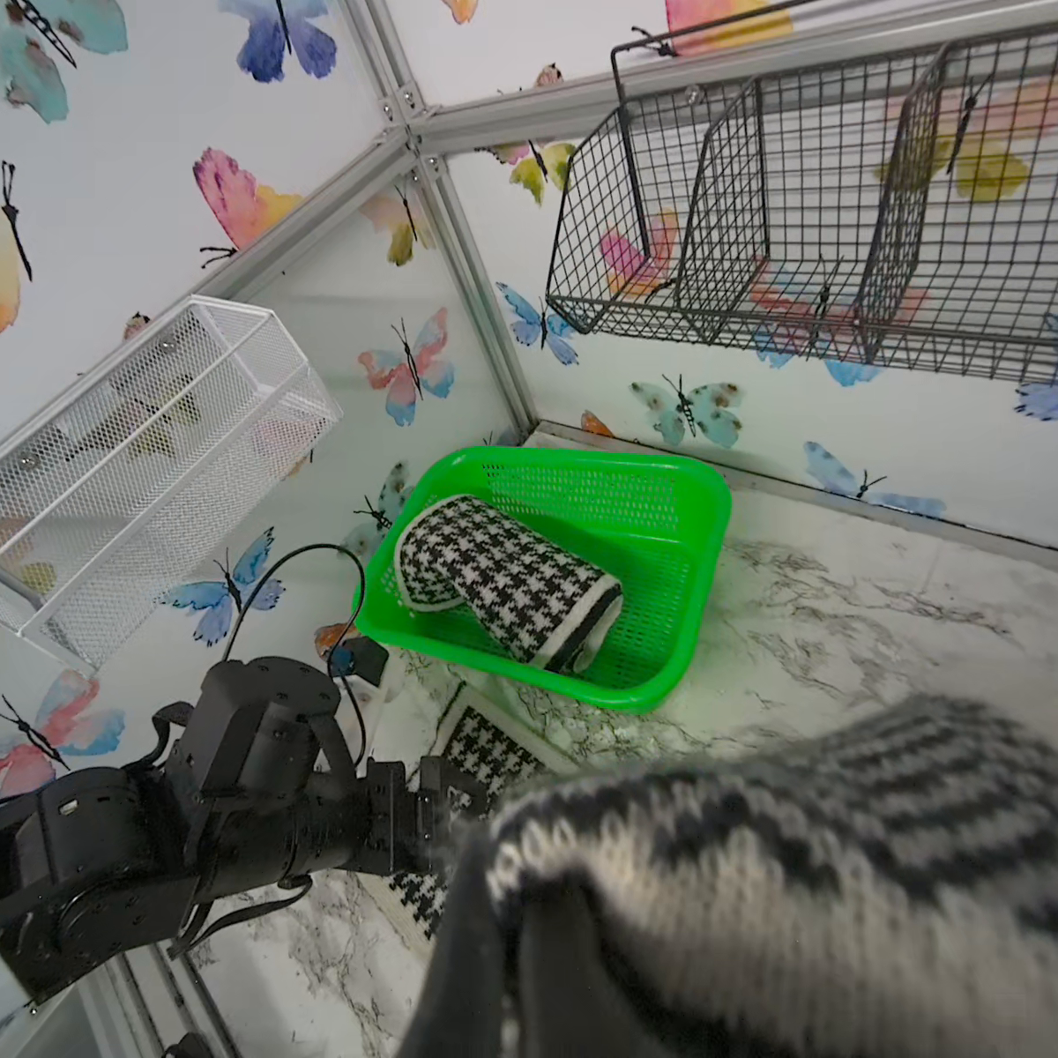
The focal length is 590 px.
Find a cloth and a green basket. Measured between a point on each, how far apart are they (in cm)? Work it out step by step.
Cloth: at (544, 600), depth ≈ 57.3 cm
Green basket: at (638, 512), depth ≈ 66.9 cm
Offset in the image plane ≈ 14.1 cm
Depth offset = 66.9 - 57.3 = 9.6 cm
Distance = sqrt(offset in the image plane^2 + depth offset^2) = sqrt(14.1^2 + 9.6^2) = 17.1 cm
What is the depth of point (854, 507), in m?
0.62
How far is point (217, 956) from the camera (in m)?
0.56
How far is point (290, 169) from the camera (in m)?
0.60
